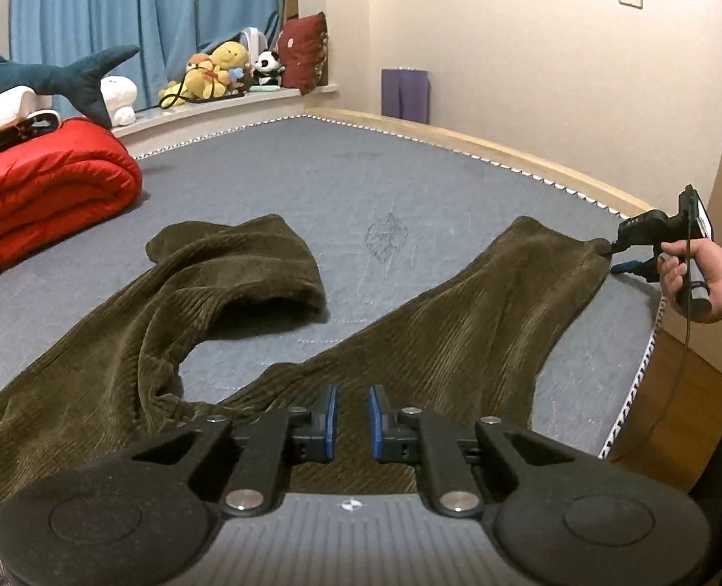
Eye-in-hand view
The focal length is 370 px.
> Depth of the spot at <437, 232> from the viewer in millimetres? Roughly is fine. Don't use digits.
six hundred seventeen millimetres
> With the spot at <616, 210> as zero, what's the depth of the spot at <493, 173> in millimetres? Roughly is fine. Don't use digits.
one hundred seventy millimetres
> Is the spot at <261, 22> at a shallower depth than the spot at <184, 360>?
no
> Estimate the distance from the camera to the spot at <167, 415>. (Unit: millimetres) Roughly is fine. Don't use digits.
two hundred eighty-eight millimetres
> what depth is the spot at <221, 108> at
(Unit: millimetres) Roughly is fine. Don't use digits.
one thousand two hundred seventy-three millimetres
